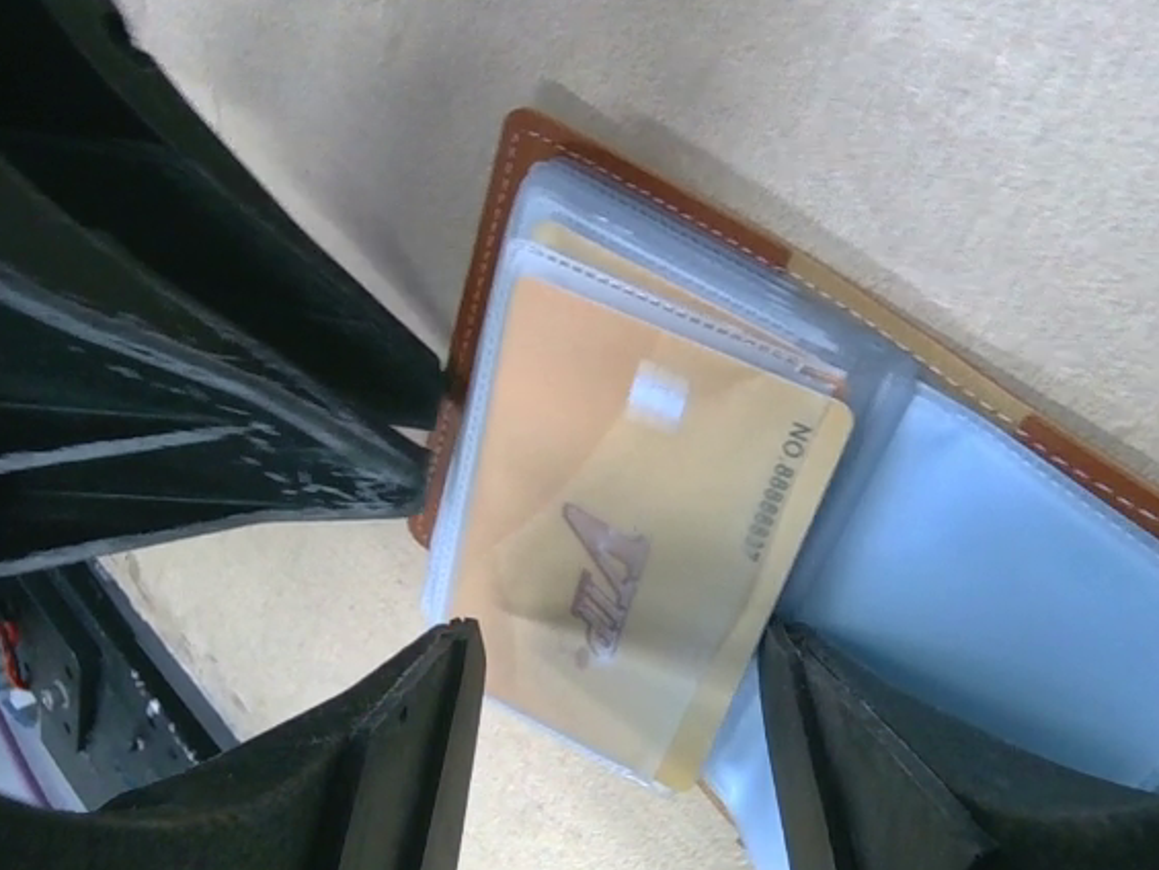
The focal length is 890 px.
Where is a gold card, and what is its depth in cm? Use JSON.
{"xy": [657, 452], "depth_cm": 13.9}
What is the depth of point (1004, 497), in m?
0.123
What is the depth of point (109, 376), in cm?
13.4
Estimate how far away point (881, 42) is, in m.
0.125
